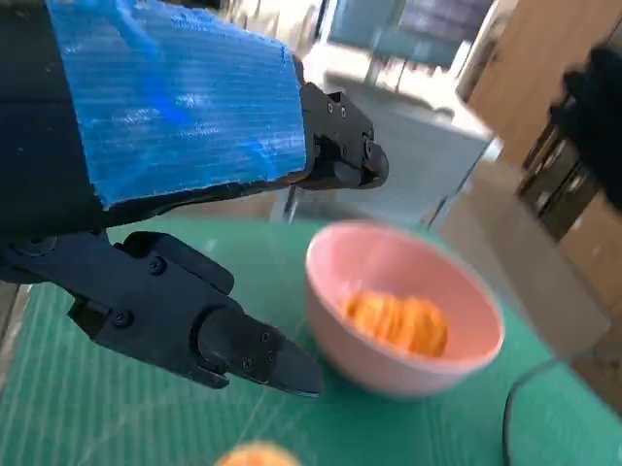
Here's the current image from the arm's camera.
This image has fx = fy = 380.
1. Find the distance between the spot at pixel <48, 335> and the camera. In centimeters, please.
31.5
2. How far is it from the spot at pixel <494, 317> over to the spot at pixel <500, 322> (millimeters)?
12
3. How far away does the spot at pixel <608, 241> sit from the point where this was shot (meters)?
2.238
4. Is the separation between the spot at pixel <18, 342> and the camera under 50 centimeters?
Yes.
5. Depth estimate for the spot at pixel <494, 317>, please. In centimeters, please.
36.5
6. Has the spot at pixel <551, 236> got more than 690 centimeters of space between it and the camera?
No.
